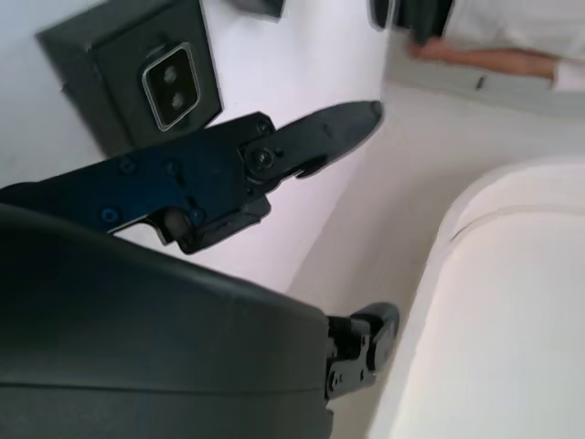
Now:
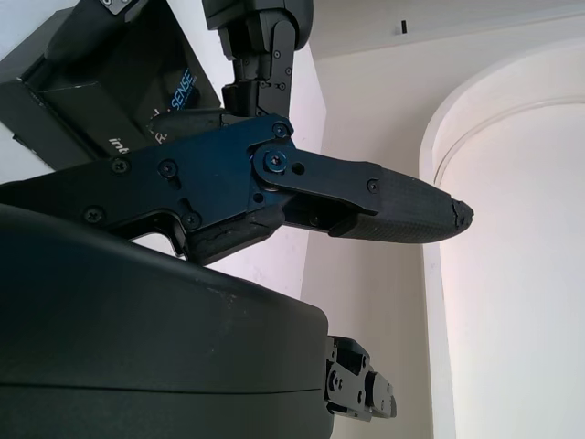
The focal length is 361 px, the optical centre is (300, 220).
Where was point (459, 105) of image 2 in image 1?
[503, 181]
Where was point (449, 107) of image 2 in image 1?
[493, 180]
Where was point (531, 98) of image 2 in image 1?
[576, 200]
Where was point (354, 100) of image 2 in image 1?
[404, 133]
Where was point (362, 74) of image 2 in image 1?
[422, 111]
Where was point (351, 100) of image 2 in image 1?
[402, 132]
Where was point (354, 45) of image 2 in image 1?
[425, 79]
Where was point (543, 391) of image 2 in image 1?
out of view
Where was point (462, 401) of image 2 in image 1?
out of view
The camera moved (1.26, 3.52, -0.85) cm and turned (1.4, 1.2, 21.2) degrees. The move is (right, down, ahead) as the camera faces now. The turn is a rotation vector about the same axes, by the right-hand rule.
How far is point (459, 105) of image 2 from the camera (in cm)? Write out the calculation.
In image 1: (503, 181)
Lens distortion: small
Corrected for the turn = (503, 181) rotated by (-1.4, -1.2, -21.2) degrees = (467, 122)
Parallax in y = 122 - 105 = 17 px
Pixels from centre = 122 - 220 = -98 px
Depth = (focal length * move down - pixels from centre * move ahead) / parallax = (361 * 3.52 - (-98) * (-0.85)) / 17 = (1270.72 - 83.3) / 17 = 1187.42 / 17 = 69.8 cm
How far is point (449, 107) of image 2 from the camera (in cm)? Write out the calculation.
In image 1: (493, 180)
Lens distortion: small
Corrected for the turn = (493, 180) rotated by (-1.4, -1.2, -21.2) degrees = (457, 124)
Parallax in y = 124 - 107 = 17 px
Pixels from centre = 124 - 220 = -96 px
Depth = (focal length * move down - pixels from centre * move ahead) / parallax = (361 * 3.52 - (-96) * (-0.85)) / 17 = (1270.72 - 81.6) / 17 = 1189.12 / 17 = 69.9 cm
